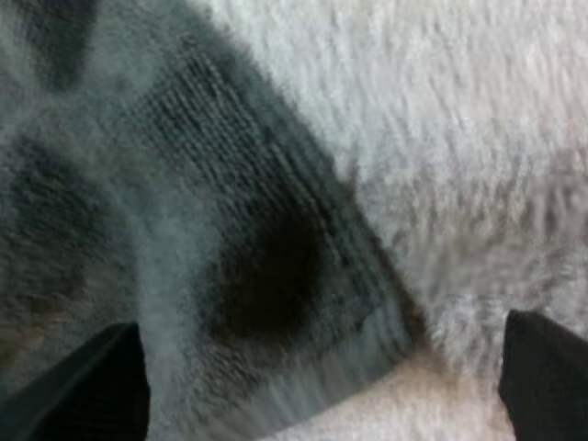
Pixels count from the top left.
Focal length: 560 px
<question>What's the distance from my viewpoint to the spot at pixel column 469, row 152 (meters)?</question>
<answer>0.109</answer>
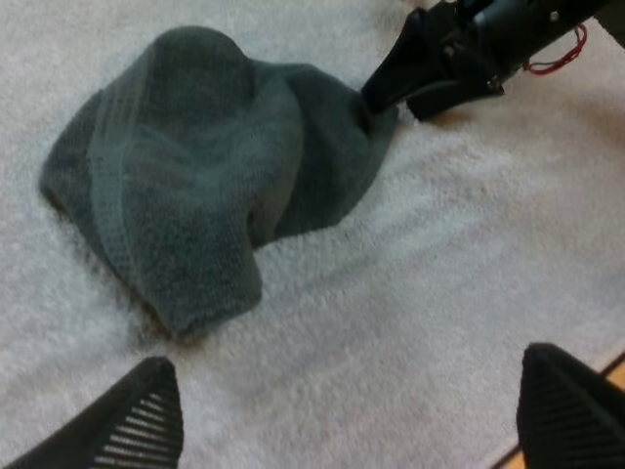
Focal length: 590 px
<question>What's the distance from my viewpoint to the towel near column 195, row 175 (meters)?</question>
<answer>0.373</answer>
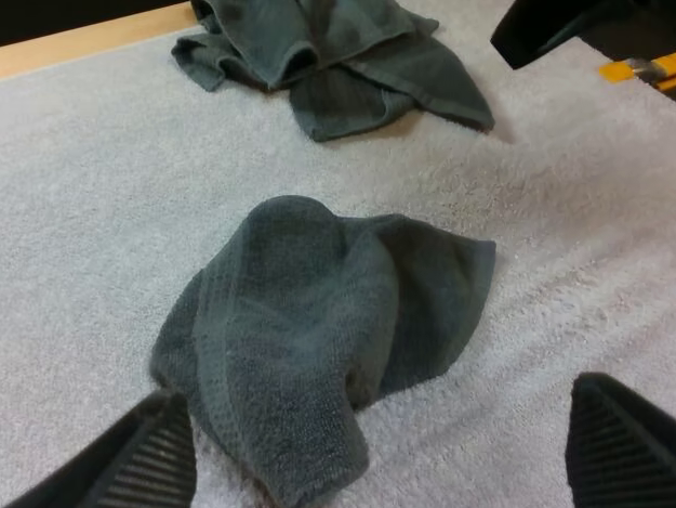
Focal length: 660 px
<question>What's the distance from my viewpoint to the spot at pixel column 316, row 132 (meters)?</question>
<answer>0.575</answer>
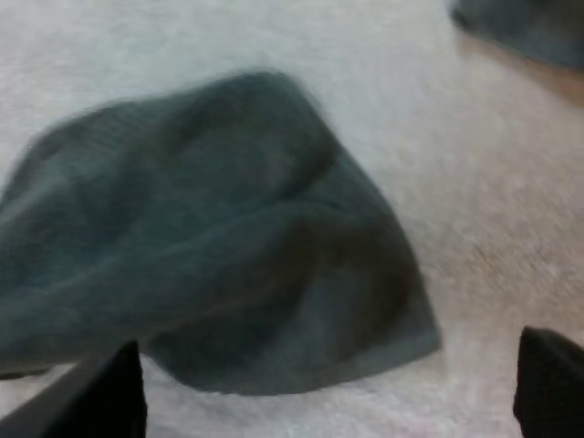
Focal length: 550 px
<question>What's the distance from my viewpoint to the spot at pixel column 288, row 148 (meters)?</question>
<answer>0.327</answer>
